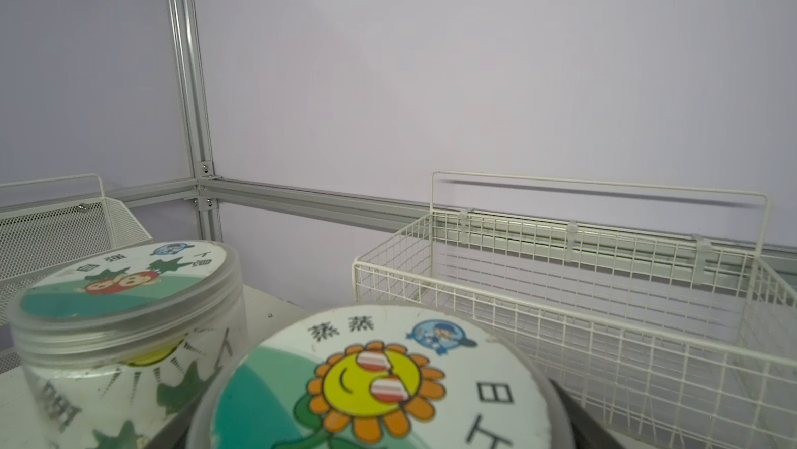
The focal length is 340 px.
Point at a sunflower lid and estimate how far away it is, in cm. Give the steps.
Location: (380, 411)
Edges: (214, 411), (548, 411)
Size in pixels = 548 − 214 = 334 px
Actual size ≈ 6.5 cm
Distance = focal length × actual size ÷ size in pixels = 340 × 6.5 ÷ 334 = 6.6 cm
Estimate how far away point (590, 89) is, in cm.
30.3
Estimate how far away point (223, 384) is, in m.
0.073
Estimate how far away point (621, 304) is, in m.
0.318
